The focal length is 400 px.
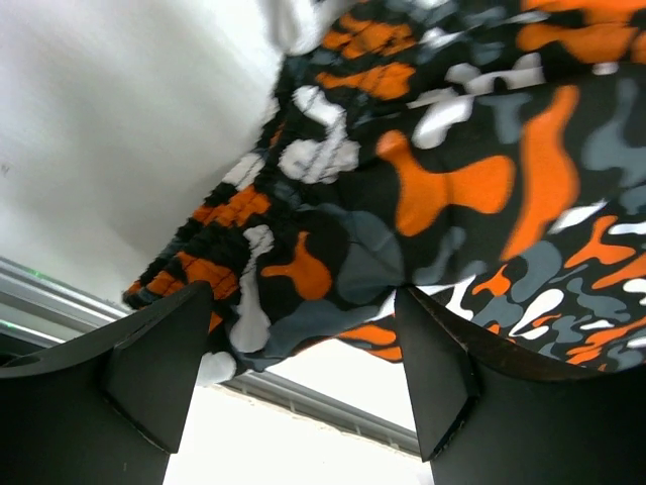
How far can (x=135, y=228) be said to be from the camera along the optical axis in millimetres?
188

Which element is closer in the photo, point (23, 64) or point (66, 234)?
point (23, 64)

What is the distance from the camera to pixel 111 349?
83mm

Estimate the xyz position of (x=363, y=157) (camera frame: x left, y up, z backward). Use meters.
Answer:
(-0.017, 0.032, -0.141)

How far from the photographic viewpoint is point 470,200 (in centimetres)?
13.4

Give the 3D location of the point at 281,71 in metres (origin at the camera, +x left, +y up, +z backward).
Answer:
(0.013, 0.068, -0.153)

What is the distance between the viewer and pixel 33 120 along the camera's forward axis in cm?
14.9

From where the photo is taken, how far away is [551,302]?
0.281 meters

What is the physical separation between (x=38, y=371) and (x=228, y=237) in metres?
0.096

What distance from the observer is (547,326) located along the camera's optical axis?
0.300 metres

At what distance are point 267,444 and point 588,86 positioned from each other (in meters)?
0.336

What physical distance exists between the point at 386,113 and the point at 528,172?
54 mm

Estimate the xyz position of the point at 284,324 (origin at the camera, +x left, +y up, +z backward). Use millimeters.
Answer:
(12, -30, -151)

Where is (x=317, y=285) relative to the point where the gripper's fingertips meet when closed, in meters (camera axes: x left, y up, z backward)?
(-0.006, 0.002, 0.003)

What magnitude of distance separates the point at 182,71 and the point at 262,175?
4.8 cm

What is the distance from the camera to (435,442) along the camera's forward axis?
9.8 cm

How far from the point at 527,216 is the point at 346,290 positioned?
6.9 centimetres

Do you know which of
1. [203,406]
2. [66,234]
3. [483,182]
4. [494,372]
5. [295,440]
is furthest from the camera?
[295,440]

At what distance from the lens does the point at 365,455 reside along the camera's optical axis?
40.1 cm

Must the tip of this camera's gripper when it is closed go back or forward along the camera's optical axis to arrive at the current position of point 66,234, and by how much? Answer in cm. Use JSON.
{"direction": "forward", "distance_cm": 3.4}

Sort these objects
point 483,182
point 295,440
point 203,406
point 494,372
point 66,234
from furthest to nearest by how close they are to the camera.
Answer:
point 295,440 → point 203,406 → point 66,234 → point 483,182 → point 494,372

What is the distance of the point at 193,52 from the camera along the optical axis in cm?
14.3

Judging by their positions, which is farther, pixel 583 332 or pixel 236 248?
pixel 583 332

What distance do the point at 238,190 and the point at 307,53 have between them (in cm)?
6.0

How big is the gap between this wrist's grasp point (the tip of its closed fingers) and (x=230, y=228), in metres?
0.038

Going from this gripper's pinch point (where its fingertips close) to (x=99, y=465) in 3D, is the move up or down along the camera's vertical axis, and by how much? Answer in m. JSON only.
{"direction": "down", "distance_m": 0.027}

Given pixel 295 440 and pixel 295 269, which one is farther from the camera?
pixel 295 440
